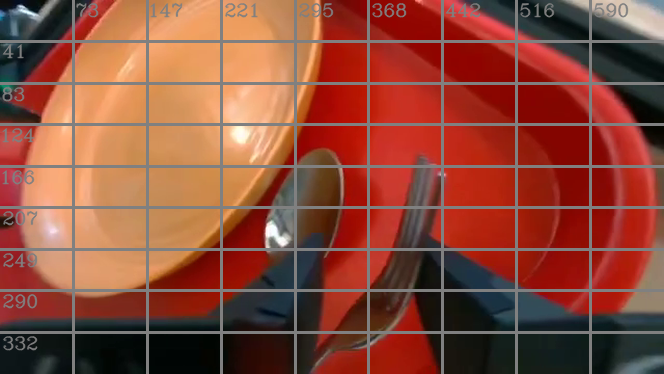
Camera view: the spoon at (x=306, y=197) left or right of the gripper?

Left

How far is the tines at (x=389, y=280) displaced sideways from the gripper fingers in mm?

Right: 5mm

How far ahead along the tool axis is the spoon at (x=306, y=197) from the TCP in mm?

44mm

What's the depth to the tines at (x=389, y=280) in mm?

99mm

